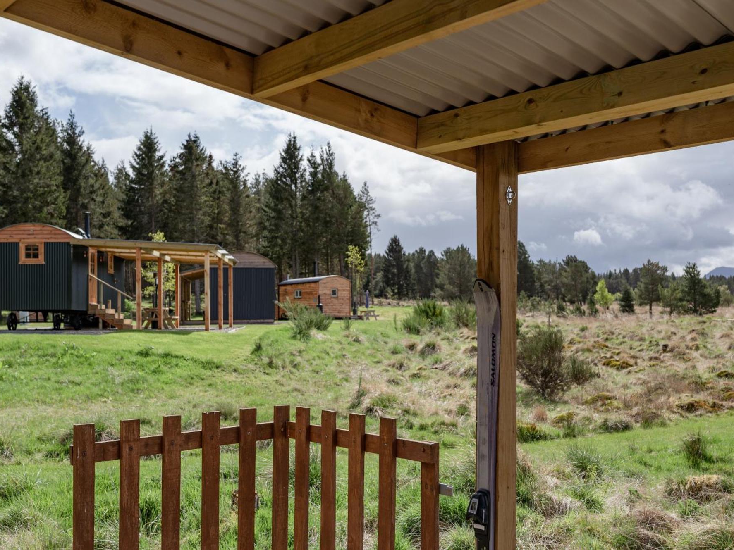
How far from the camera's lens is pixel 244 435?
2.73 meters

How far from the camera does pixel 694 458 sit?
6.20 meters

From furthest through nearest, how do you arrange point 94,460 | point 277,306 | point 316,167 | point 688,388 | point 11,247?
1. point 316,167
2. point 277,306
3. point 11,247
4. point 688,388
5. point 94,460

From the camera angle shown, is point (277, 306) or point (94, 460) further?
point (277, 306)

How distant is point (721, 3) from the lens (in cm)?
197

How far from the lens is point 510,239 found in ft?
10.1

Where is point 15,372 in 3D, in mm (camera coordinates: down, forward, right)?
(1601, 10068, -5797)

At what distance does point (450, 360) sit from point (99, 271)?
34.8 feet

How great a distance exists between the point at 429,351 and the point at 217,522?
36.3 ft

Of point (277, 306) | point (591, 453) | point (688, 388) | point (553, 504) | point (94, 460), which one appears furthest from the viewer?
point (277, 306)

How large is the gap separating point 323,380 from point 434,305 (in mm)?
7104

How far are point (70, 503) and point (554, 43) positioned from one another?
498 cm

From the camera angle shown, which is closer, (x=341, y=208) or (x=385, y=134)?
(x=385, y=134)

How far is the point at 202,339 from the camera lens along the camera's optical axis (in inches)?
537

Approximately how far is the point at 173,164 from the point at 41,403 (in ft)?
93.3

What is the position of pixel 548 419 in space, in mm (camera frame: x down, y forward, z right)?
(2045, 8459, 2579)

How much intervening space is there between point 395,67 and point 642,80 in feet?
3.30

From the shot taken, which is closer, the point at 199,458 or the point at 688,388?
the point at 199,458

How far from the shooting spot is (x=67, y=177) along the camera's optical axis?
1151 inches

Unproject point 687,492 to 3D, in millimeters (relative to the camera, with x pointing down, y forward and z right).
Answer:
(1916, 5218, 2818)

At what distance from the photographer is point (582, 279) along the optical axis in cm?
3664

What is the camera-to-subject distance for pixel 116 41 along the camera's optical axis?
2.05 meters

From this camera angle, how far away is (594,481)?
5.47 m
